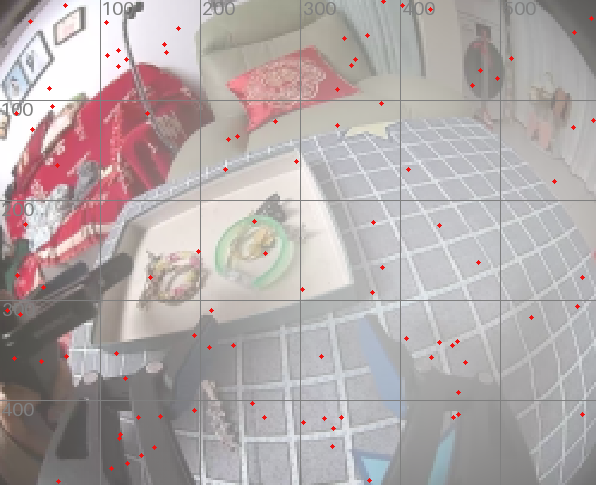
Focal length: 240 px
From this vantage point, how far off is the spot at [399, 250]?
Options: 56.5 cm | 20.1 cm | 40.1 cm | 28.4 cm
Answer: 20.1 cm
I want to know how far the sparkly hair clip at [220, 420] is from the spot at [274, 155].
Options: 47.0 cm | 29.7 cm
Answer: 29.7 cm
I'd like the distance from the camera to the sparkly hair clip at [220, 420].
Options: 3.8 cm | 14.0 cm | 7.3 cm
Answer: 14.0 cm
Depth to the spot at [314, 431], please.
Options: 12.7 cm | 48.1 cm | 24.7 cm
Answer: 12.7 cm
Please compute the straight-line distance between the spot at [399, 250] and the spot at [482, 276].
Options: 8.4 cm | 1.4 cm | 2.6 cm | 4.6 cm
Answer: 8.4 cm
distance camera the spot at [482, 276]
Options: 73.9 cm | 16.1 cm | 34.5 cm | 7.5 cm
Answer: 16.1 cm
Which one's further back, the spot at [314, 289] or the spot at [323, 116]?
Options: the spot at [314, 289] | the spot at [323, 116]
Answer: the spot at [323, 116]
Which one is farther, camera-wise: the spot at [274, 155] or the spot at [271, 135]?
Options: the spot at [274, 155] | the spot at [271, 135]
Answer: the spot at [271, 135]
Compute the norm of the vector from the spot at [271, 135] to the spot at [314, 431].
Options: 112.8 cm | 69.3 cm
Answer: 69.3 cm
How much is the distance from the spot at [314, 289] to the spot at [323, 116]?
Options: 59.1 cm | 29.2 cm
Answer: 59.1 cm
